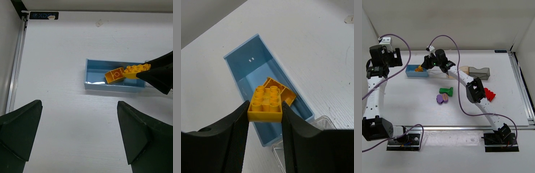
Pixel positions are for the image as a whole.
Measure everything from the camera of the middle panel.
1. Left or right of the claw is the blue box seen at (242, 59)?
Left.
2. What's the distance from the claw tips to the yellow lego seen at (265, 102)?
Approx. 1.2 cm.
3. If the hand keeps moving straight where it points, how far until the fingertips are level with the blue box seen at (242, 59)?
Approx. 12.9 cm.
